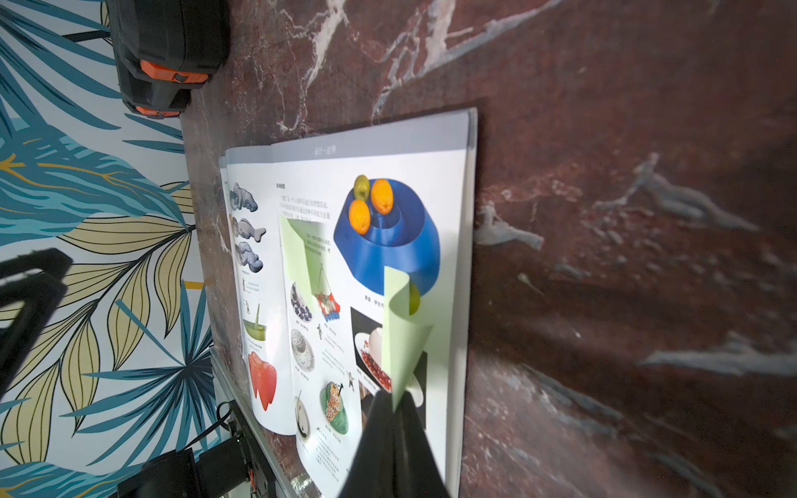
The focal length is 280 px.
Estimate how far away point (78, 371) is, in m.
0.524
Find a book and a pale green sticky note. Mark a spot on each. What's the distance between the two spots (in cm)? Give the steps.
Book: at (350, 208), depth ≈ 15.0 cm
Pale green sticky note: at (402, 362), depth ≈ 9.2 cm
Offset in the image plane ≈ 6.0 cm
Depth offset = 15.0 − 9.2 = 5.8 cm
Total distance = √(offset in the image plane² + depth offset²) = √(6.0² + 5.8²) = 8.3 cm
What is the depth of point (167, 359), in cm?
61.6
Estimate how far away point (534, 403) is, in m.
0.097
